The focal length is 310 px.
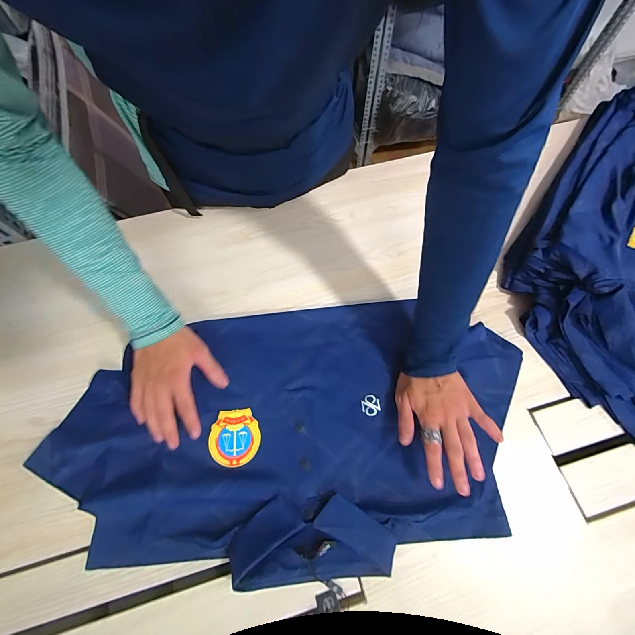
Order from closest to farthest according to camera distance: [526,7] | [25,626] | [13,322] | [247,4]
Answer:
1. [526,7]
2. [247,4]
3. [25,626]
4. [13,322]

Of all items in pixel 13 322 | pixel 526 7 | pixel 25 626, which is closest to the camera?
pixel 526 7

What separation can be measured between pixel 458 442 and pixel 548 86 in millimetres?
365

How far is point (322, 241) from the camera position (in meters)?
0.570

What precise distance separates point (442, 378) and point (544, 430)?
173mm

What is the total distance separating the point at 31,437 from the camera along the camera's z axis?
444 mm

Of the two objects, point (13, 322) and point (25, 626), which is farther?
point (13, 322)

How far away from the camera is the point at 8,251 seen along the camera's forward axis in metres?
0.569

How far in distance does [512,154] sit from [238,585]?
0.511m

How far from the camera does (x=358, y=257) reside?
0.556 metres

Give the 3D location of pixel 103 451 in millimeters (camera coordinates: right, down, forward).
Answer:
(-301, 188, 431)

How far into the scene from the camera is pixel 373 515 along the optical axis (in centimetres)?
39.3

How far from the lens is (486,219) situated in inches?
10.96

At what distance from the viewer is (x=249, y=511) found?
0.400 m

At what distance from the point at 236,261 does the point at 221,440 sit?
0.985 feet

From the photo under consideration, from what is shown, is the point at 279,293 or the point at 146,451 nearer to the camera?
the point at 146,451

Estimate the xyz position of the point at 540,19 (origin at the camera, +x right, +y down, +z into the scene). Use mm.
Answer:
(128, -170, 175)

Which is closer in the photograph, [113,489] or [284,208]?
[113,489]

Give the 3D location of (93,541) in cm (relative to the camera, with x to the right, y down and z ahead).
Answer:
(-28.9, 28.9, 39.6)

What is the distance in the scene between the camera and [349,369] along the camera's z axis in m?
0.467

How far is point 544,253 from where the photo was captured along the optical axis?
0.467m

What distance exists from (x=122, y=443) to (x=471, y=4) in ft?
1.888

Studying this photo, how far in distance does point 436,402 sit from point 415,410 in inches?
1.20
